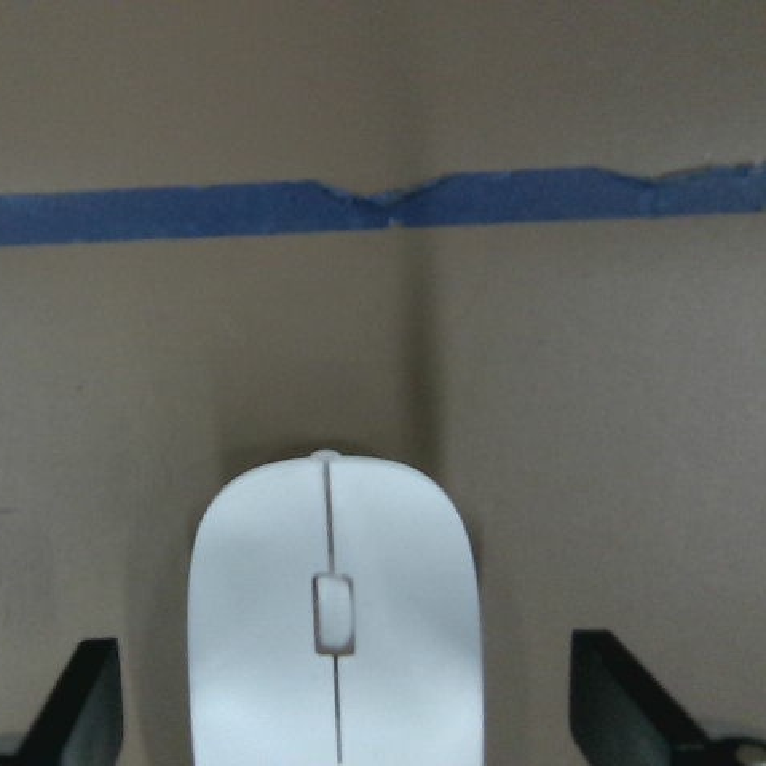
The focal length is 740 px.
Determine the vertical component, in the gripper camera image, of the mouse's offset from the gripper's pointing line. Up 0.016 m.
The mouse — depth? 0.142 m.
